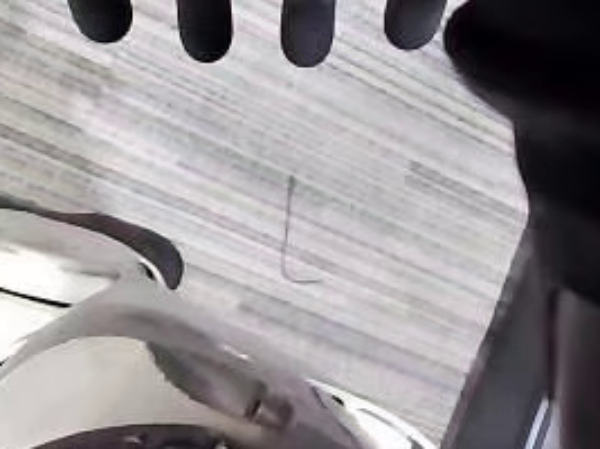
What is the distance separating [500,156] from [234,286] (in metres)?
0.31

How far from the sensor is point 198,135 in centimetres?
62.3

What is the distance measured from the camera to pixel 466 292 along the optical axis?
2.344ft

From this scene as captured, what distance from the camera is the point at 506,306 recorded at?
0.72m

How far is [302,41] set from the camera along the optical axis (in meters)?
0.19

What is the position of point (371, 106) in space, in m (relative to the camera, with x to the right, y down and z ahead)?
(0.072, -0.117, 0.678)

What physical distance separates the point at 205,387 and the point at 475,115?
0.59 m

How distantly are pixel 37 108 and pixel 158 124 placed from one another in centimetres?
10.3

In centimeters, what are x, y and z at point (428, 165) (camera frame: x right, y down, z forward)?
(13.1, -6.1, 69.8)

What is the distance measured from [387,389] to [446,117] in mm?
282

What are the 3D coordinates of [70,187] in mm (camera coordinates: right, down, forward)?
(-199, -33, 589)

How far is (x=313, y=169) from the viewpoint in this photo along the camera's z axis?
66.0 centimetres

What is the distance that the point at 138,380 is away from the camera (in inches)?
7.41

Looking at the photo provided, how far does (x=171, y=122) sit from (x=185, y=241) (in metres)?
0.11

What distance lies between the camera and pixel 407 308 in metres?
0.69

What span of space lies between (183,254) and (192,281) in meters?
0.03

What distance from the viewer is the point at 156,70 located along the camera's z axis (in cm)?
61.0

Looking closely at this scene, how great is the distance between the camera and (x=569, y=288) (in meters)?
0.08
